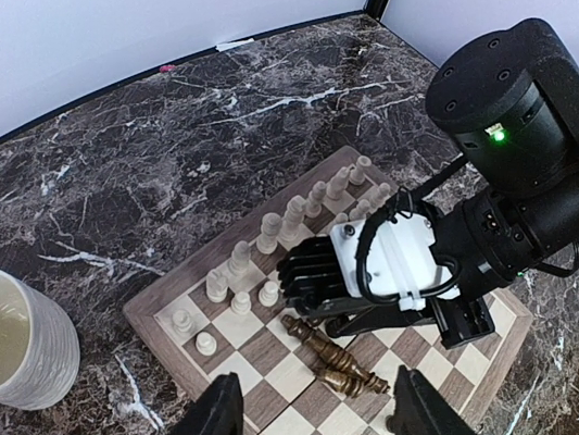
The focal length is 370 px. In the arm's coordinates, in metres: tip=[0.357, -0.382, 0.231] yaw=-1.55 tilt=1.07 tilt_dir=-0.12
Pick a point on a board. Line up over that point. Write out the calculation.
Board: at (293, 413)
Going straight down, the gripper lands at: (255, 414)
Error right in the picture: about 0.029 m
Error up in the picture: about 0.001 m
Picture right, in the arm's axes = (cos(yaw), sin(yaw)) = (cos(-1.55), sin(-1.55)) = (0.021, -1.000)
Picture up, in the arm's axes = (-sin(yaw), cos(yaw)) = (1.000, 0.021)
Move = error right * picture right + error up * picture up = 0.029 * (0.021, -1.000) + 0.001 * (1.000, 0.021) = (0.002, -0.029) m
Target = tip + move = (0.357, -0.382) + (0.002, -0.029) = (0.359, -0.411) m
Length of the move = sqrt(0.002^2 + (-0.029)^2) = 0.029 m
Lined up already (within 0.02 m)? 0.029 >= 0.02, so no
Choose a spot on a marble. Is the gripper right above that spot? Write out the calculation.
Marble: at (91, 203)
Going straight down, the gripper lands at: (255, 414)
Error right in the picture: about -0.174 m
Error up in the picture: about 0.177 m
Picture right, in the arm's axes = (cos(yaw), sin(yaw)) = (cos(-1.55), sin(-1.55)) = (0.021, -1.000)
Picture up, in the arm's axes = (-sin(yaw), cos(yaw)) = (1.000, 0.021)
Move = error right * picture right + error up * picture up = -0.174 * (0.021, -1.000) + 0.177 * (1.000, 0.021) = (0.173, 0.178) m
Target = tip + move = (0.357, -0.382) + (0.173, 0.178) = (0.530, -0.204) m
Length of the move = sqrt(0.173^2 + 0.178^2) = 0.248 m
Lined up (within 0.02 m)? 0.248 >= 0.02, so no
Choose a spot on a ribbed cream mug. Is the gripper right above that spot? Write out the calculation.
Ribbed cream mug: at (7, 359)
Going straight down, the gripper lands at: (255, 414)
Error right in the picture: about -0.214 m
Error up in the picture: about 0.008 m
Picture right, in the arm's axes = (cos(yaw), sin(yaw)) = (cos(-1.55), sin(-1.55)) = (0.021, -1.000)
Picture up, in the arm's axes = (-sin(yaw), cos(yaw)) = (1.000, 0.021)
Move = error right * picture right + error up * picture up = -0.214 * (0.021, -1.000) + 0.008 * (1.000, 0.021) = (0.004, 0.214) m
Target = tip + move = (0.357, -0.382) + (0.004, 0.214) = (0.361, -0.168) m
Length of the move = sqrt(0.004^2 + 0.214^2) = 0.214 m
Lined up (within 0.02 m)? 0.214 >= 0.02, so no
